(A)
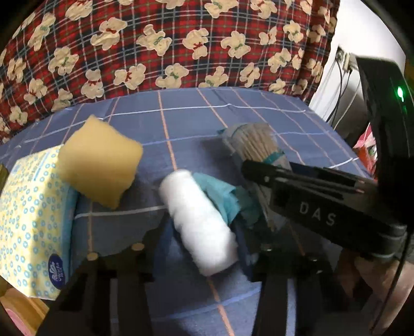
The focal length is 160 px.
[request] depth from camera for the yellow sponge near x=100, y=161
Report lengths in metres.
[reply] 0.099 metres
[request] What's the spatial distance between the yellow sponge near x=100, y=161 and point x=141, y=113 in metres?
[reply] 0.170 metres
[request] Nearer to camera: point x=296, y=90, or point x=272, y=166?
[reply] point x=272, y=166
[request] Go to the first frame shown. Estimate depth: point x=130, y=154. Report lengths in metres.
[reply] 0.121 metres
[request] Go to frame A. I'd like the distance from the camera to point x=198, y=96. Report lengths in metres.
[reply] 0.296 metres
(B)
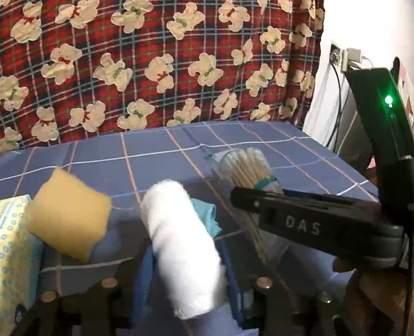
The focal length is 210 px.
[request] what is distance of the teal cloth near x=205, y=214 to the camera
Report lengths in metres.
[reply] 0.127 metres
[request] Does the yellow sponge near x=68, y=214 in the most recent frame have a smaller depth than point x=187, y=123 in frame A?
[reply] yes
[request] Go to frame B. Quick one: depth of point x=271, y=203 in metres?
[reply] 0.111 metres
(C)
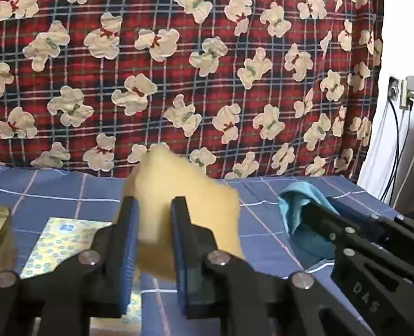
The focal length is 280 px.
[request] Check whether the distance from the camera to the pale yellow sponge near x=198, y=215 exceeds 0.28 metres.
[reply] no
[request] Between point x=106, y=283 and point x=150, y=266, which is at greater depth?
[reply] point x=150, y=266
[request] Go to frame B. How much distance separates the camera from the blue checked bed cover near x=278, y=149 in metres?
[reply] 0.391 metres
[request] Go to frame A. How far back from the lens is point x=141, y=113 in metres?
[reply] 0.236 metres
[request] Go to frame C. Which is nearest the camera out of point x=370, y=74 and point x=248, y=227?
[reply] point x=248, y=227
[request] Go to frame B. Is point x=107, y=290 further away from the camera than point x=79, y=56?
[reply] no
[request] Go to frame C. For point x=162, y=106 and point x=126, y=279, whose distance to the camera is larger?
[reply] point x=162, y=106
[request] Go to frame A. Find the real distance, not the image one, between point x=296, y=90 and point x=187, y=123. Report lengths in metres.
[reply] 0.431 metres
